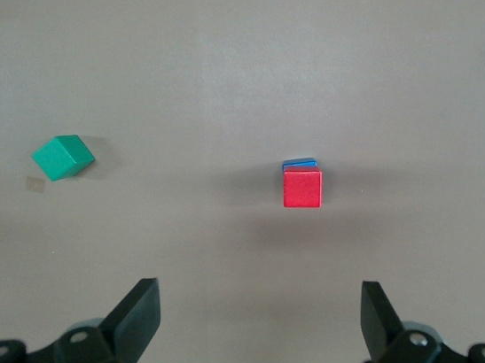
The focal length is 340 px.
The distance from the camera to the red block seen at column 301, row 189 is 0.45 meters.
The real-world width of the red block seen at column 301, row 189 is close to 0.05 meters.
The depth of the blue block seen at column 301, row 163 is 0.50 meters.
